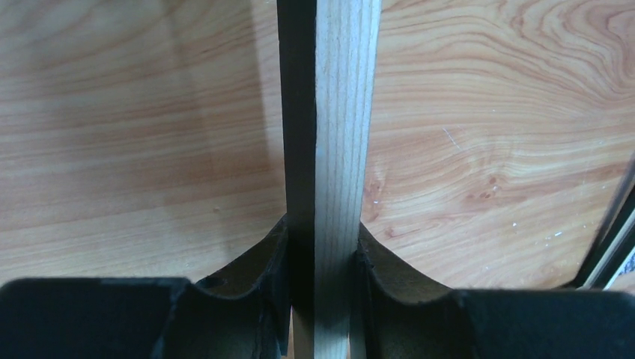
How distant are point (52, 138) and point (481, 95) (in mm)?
187

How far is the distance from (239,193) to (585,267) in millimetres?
368

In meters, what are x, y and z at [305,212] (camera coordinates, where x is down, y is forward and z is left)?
(0.008, 0.087, 0.005)

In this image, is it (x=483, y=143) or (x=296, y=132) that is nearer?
(x=296, y=132)

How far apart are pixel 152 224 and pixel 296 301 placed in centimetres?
6.8

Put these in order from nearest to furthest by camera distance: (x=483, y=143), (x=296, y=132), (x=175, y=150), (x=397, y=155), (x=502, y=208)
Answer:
(x=296, y=132), (x=175, y=150), (x=397, y=155), (x=483, y=143), (x=502, y=208)

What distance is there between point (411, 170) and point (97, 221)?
0.144 m

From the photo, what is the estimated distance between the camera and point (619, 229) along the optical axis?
0.306 m

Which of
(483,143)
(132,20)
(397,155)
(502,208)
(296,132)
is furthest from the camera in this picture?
(502,208)

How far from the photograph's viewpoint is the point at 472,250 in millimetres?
233

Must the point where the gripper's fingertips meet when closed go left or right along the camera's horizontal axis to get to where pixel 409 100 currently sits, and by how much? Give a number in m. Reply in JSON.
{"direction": "right", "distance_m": 0.042}

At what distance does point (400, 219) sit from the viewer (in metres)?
0.188

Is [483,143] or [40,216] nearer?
[40,216]

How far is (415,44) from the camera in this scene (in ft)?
0.466

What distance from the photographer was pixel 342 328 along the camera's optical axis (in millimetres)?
109

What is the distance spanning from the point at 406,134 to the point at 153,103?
0.112 m

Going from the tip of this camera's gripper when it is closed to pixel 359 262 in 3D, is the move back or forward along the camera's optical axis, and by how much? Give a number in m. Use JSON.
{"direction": "back", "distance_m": 0.057}

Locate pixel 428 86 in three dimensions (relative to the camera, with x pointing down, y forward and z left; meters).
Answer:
(-0.046, 0.155, -0.050)

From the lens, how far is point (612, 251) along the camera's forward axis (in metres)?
0.319

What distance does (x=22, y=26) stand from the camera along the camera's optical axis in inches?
3.53

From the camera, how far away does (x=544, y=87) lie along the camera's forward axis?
0.616 feet

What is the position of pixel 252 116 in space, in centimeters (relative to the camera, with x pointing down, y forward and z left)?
(-2.6, 12.7, 2.8)

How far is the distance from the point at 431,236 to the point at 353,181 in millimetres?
142

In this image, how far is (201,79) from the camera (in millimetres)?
114

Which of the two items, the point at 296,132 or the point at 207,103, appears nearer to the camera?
the point at 296,132

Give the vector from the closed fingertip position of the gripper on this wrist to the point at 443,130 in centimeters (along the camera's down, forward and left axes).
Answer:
(-4.5, 2.2, -6.5)

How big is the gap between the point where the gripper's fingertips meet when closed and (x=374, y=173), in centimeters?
3.8
